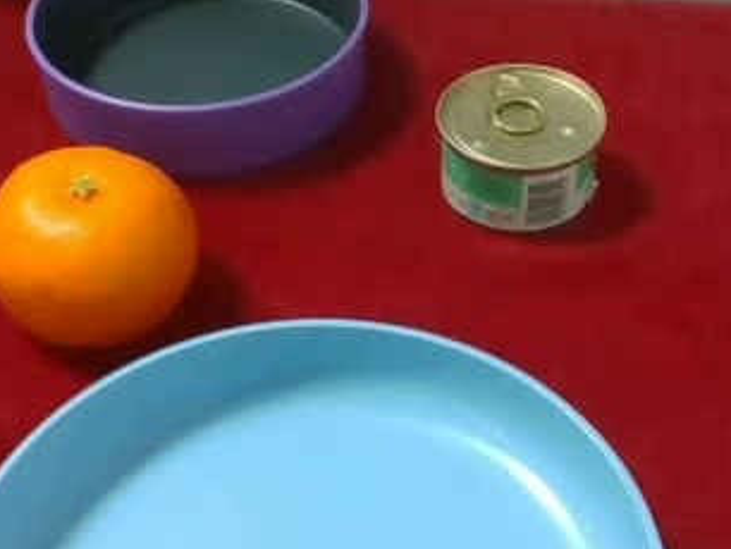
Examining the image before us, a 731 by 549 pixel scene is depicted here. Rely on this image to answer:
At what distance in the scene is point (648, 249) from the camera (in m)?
0.519

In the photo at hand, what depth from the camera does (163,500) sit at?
434 mm

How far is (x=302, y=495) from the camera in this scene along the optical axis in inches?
17.13

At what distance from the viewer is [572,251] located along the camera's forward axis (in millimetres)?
520

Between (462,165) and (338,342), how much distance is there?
10.1 centimetres

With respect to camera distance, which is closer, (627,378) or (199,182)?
(627,378)

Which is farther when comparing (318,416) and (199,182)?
(199,182)

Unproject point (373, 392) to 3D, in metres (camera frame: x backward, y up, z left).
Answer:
(-0.452, -0.037, -0.003)

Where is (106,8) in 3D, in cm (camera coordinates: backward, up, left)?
(-62.8, 11.5, 11.2)

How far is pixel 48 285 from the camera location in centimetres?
46.2

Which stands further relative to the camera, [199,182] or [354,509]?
[199,182]

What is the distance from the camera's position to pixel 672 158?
1.818ft

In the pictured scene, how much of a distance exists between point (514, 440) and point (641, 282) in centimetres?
10.2

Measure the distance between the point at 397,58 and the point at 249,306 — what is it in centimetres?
15.7

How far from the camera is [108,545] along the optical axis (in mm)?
424

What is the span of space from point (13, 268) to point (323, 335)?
10.5 cm

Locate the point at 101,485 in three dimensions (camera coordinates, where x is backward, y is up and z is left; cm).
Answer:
(-43.4, -6.4, 8.0)

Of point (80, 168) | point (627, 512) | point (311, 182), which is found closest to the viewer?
point (627, 512)

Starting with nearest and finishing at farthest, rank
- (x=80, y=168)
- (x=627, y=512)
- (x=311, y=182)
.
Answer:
(x=627, y=512) < (x=80, y=168) < (x=311, y=182)

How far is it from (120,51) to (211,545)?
0.273 m

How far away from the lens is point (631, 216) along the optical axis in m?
0.532

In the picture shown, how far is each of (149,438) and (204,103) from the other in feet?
0.608

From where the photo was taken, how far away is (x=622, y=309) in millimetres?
499
